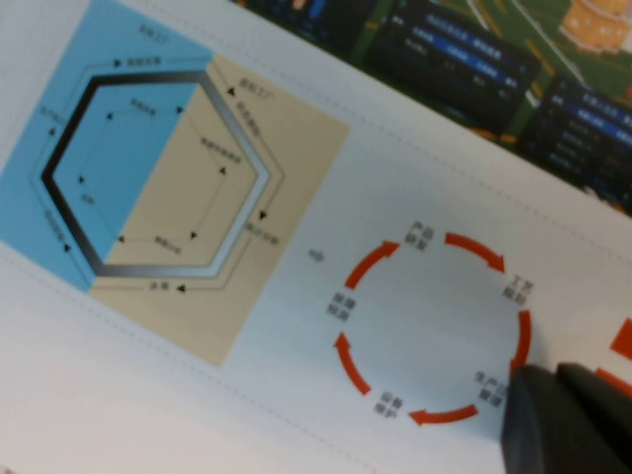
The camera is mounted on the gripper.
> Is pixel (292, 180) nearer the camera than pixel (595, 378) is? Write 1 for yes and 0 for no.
0
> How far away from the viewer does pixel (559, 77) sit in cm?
12.7 centimetres
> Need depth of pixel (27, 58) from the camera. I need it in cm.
14.2 centimetres
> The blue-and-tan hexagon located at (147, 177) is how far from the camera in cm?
13.7 centimetres
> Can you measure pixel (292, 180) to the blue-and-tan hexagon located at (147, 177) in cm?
3.3 centimetres
